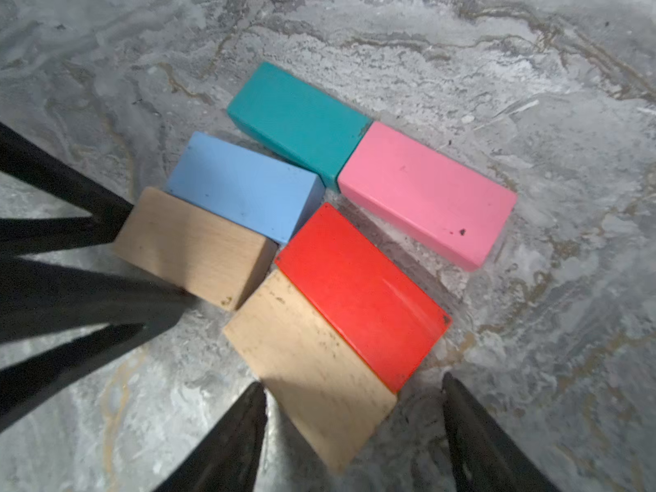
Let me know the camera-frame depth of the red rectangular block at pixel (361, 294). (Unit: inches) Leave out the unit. 3.6
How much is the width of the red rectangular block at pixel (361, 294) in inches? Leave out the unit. 1.1
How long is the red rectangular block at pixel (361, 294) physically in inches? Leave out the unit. 2.3
